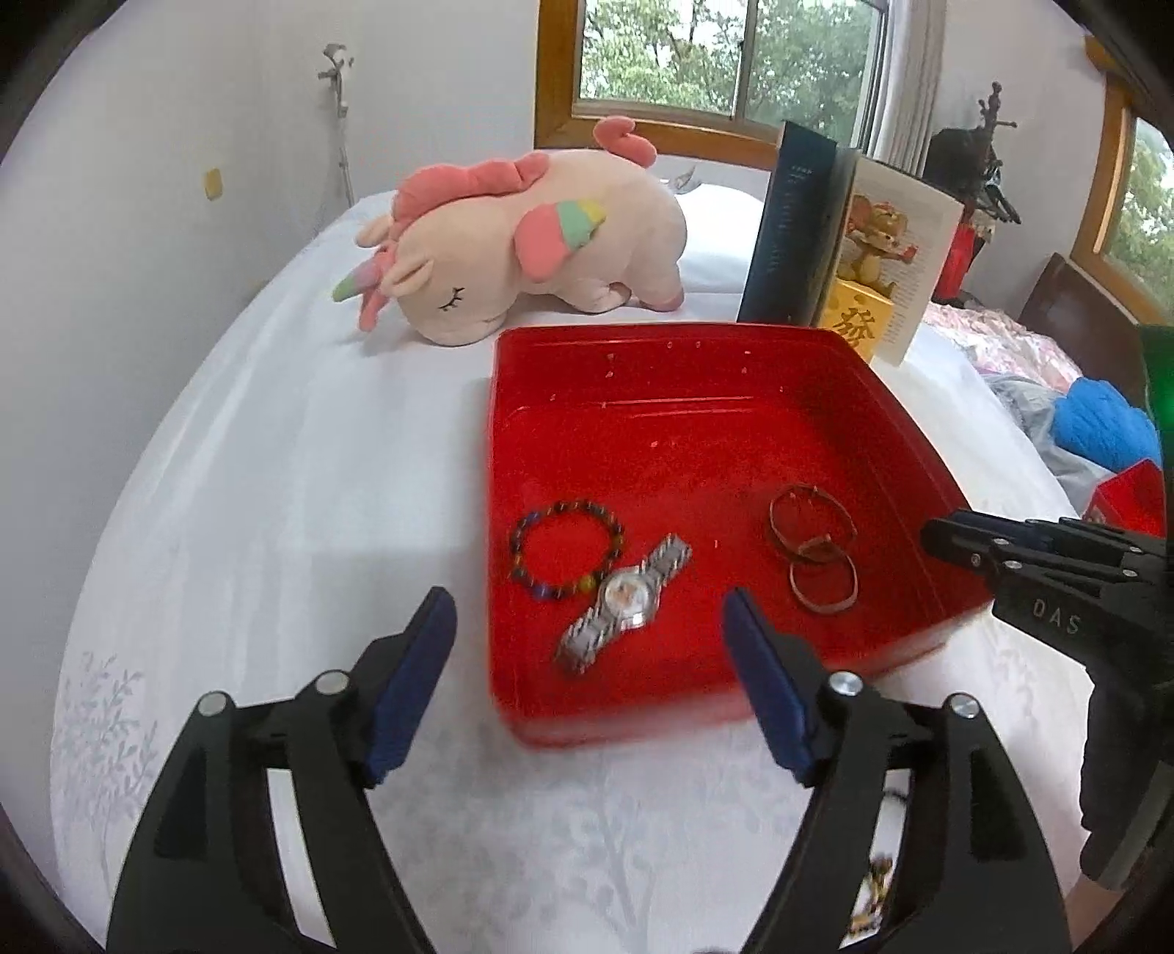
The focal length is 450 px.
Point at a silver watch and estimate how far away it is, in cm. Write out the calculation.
Pixel: (625, 604)
Edges: (600, 586), (648, 622)
Span in the image = √((648 − 600)² + (622 − 586)²) = 60 px
Actual span ≈ 3.0 cm
Depth = focal length × actual span / span in the image = 450 × 3.0 / 60 = 22.5 cm
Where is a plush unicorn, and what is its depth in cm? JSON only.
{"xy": [580, 227], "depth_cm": 30.3}
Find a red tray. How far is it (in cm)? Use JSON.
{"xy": [682, 428], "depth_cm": 31.3}
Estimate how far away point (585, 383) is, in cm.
31.1
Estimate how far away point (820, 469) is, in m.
0.294
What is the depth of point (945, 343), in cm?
46.3
